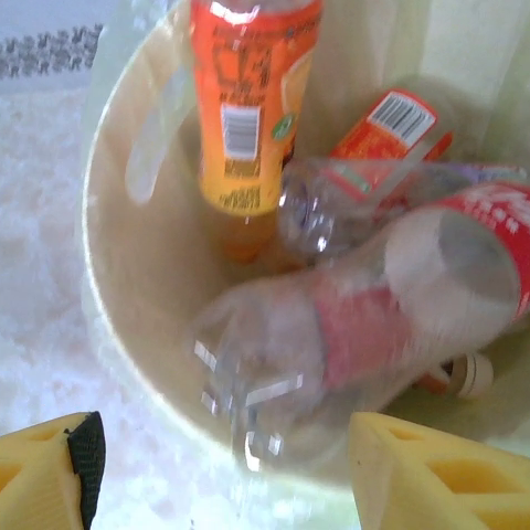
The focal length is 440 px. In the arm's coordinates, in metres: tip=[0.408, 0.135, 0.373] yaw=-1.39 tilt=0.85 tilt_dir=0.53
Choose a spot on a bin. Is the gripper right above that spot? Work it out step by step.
Bin: at (502, 52)
Where the gripper would land: (289, 428)
Offset right in the image ≈ 0.117 m
Offset up in the image ≈ 0.198 m
Image right, in the arm's axes = (cos(yaw), sin(yaw)) = (cos(-1.39), sin(-1.39)) = (0.180, -0.984)
Image up, in the arm's axes = (-sin(yaw), cos(yaw)) = (0.984, 0.180)
Move = offset right × image right + offset up × image up = 0.117 × (0.180, -0.984) + 0.198 × (0.984, 0.180) = (0.216, -0.079) m
Goal = tip + move = (0.408, 0.135) + (0.216, -0.079) = (0.624, 0.056) m
Length of the move = √(0.216² + (-0.079)²) = 0.230 m
Lined up (within 0.02 m)? 0.230 ≥ 0.02, so no
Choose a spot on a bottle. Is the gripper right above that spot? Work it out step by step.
Bottle: at (252, 44)
Where the gripper would land: (289, 428)
Offset right in the image ≈ -0.003 m
Offset up in the image ≈ 0.155 m
Image right, in the arm's axes = (cos(yaw), sin(yaw)) = (cos(-1.39), sin(-1.39)) = (0.180, -0.984)
Image up, in the arm's axes = (-sin(yaw), cos(yaw)) = (0.984, 0.180)
Move = offset right × image right + offset up × image up = -0.003 × (0.180, -0.984) + 0.155 × (0.984, 0.180) = (0.152, 0.031) m
Goal = tip + move = (0.408, 0.135) + (0.152, 0.031) = (0.560, 0.166) m
Length of the move = √(0.152² + 0.031²) = 0.155 m
Lined up (within 0.02 m)? 0.155 ≥ 0.02, so no
